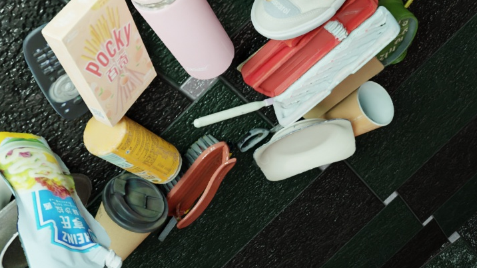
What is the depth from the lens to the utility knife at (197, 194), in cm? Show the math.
Opposite edges: (224, 142), (159, 240)
Actual span across the view ≈ 19.0 cm
Apparent span = √((224 − 159)² + (240 − 142)²) = 118 px
Focal length ≈ 610 px
Depth = focal length × actual span / apparent span = 610 × 19.0 / 118 = 98.2 cm
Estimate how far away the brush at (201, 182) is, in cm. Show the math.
Opposite edges: (228, 145), (176, 227)
Actual span across the view ≈ 14.3 cm
Apparent span = √((228 − 176)² + (227 − 145)²) = 97 px
Depth = focal length × actual span / apparent span = 610 × 14.3 / 97 = 89.9 cm
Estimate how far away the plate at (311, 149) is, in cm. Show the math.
Opposite edges: (255, 162), (353, 129)
Actual span across the view ≈ 16.8 cm
Apparent span = √((353 − 255)² + (162 − 129)²) = 103 px
Depth = focal length × actual span / apparent span = 610 × 16.8 / 103 = 99.5 cm
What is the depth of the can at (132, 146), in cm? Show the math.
Opposite edges: (86, 124), (179, 170)
Actual span across the view ≈ 13.1 cm
Apparent span = √((179 − 86)² + (170 − 124)²) = 104 px
Depth = focal length × actual span / apparent span = 610 × 13.1 / 104 = 76.8 cm
